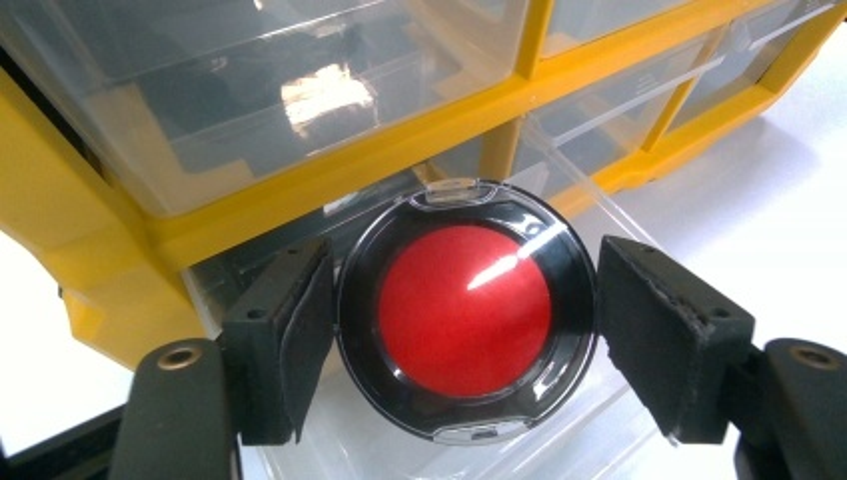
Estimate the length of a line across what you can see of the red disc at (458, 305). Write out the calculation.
True size ≈ 3.4 cm
Endpoints: (403, 250), (523, 370)
Size in the image = √((523 - 403)² + (370 - 250)²) = 170 px
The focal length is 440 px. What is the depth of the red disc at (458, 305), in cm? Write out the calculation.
Distance = focal length × true size / size in the image = 440 × 3.4 / 170 = 8.8 cm
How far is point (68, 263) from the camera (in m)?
0.086
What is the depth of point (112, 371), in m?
0.203
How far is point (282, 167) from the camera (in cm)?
11.4
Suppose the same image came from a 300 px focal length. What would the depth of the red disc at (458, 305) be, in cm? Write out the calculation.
Distance = focal length × true size / size in the image = 300 × 3.4 / 170 = 6.0 cm
